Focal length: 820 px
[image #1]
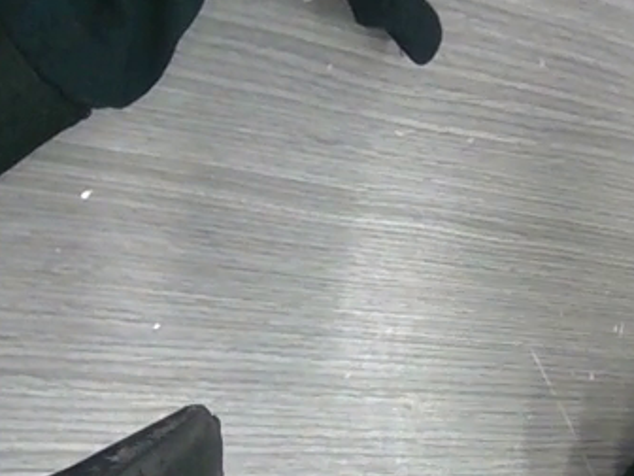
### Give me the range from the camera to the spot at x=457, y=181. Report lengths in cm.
30.2 cm

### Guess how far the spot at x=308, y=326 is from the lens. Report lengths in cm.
28.8 cm

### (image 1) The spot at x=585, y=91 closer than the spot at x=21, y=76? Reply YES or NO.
NO

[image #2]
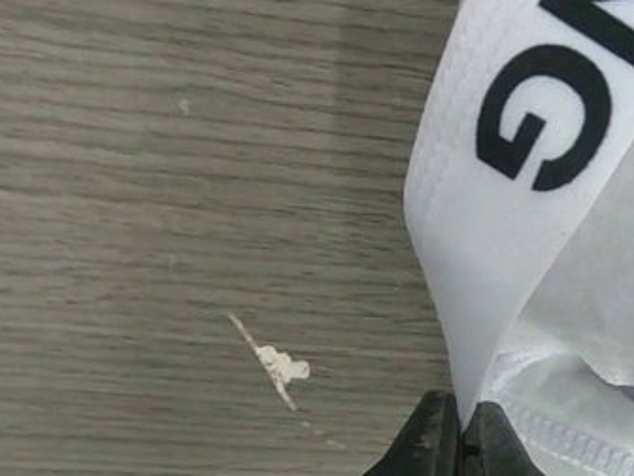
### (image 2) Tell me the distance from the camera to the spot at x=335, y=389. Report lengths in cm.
16.8 cm

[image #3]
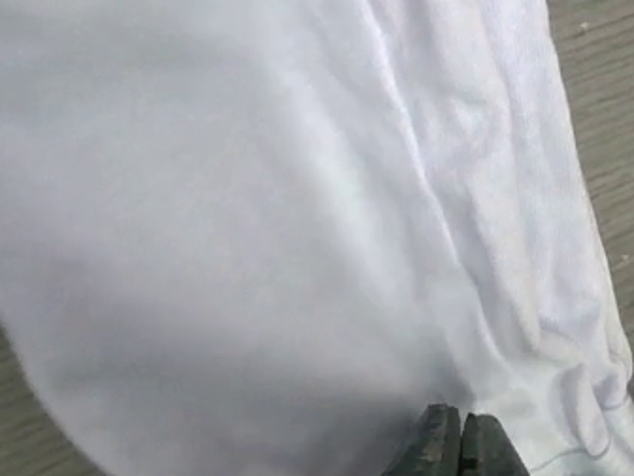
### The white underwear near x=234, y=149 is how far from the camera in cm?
12.8 cm

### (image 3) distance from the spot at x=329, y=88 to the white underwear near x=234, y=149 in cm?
1.7 cm

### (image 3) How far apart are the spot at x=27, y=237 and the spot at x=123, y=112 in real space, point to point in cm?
2.2 cm

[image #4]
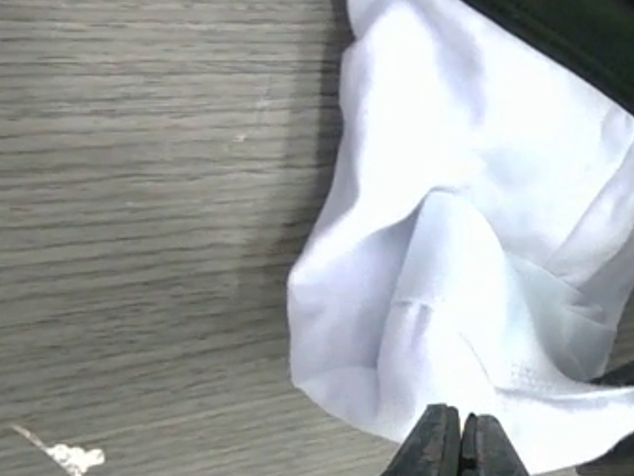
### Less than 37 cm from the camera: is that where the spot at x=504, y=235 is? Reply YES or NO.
YES

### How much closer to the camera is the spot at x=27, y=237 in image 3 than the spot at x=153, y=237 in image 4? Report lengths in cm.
6.0 cm

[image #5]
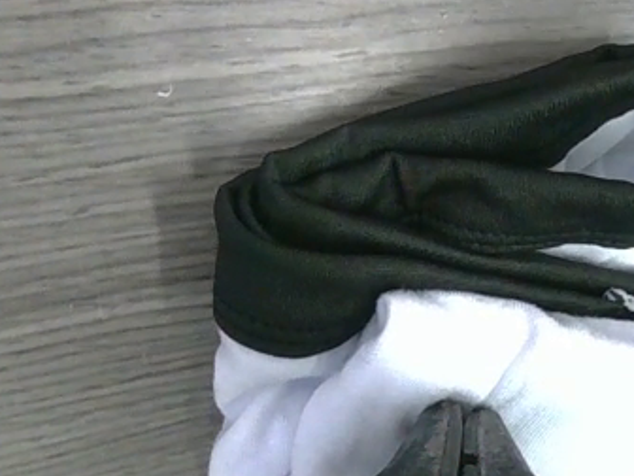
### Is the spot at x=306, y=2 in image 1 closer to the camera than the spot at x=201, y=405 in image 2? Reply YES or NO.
NO

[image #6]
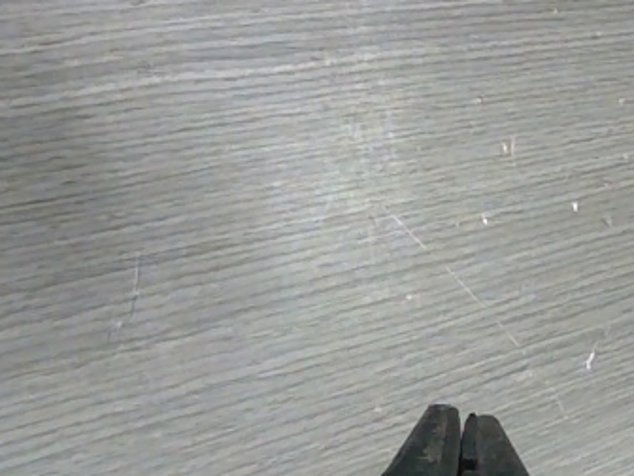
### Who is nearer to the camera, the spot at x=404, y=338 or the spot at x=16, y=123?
the spot at x=16, y=123

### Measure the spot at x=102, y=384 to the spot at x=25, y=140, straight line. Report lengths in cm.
6.1 cm

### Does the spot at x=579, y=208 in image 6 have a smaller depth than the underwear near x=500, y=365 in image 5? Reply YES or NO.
NO

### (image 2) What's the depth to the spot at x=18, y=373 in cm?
17.2 cm

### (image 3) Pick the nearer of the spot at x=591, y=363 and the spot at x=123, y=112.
the spot at x=123, y=112

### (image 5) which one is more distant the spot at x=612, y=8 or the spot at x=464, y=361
the spot at x=612, y=8

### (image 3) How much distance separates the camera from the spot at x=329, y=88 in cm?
12.9 cm

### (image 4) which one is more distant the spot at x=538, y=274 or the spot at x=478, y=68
the spot at x=538, y=274

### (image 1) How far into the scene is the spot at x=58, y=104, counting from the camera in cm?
23.2 cm

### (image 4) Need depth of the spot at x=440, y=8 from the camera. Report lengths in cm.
17.4 cm

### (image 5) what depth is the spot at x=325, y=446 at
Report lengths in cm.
13.0 cm

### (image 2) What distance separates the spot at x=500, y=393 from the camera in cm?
14.0 cm

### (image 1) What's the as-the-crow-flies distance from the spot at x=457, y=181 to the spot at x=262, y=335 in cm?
9.0 cm

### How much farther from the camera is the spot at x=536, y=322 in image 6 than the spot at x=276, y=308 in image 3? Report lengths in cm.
12.6 cm

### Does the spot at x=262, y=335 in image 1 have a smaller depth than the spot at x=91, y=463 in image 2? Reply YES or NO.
NO

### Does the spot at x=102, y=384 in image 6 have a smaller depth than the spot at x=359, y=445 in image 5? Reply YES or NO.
NO

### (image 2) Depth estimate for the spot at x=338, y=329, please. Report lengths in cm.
16.4 cm

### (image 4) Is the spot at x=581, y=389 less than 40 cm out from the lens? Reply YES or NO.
YES

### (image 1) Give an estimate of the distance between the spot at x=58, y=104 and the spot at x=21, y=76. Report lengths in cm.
1.1 cm

